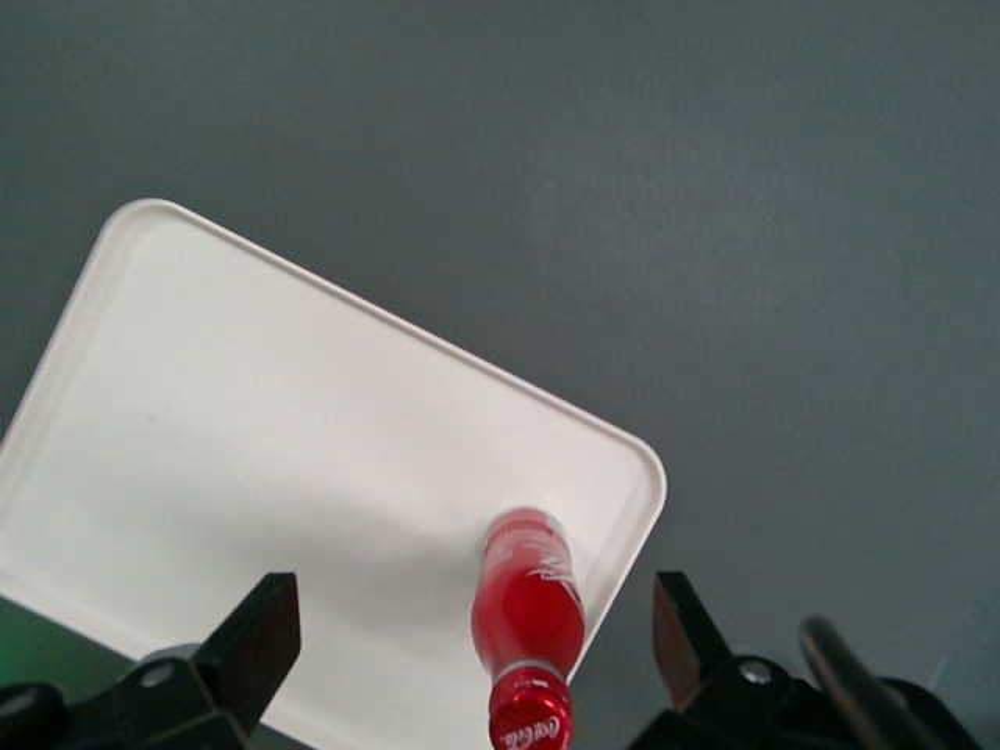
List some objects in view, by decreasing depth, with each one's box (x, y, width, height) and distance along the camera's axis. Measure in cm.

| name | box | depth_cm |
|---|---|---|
| white plastic tray | [0, 200, 666, 550] | 36.3 |
| red coca-cola bottle | [472, 508, 112, 242] | 22.8 |

